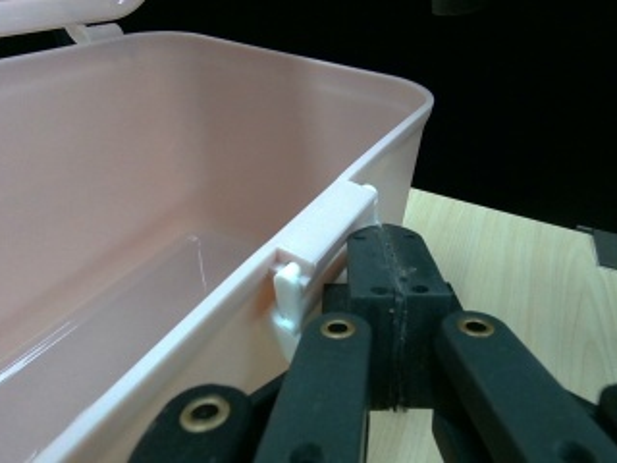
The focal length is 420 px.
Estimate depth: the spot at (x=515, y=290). The camera is 25.7 centimeters from the spot at (x=515, y=290).
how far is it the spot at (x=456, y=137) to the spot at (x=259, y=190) I'd say 54.8 centimeters.
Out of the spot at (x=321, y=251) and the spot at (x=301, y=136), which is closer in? Closer: the spot at (x=321, y=251)
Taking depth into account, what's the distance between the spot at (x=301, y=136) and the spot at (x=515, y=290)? About 16.6 centimeters, straight-line.
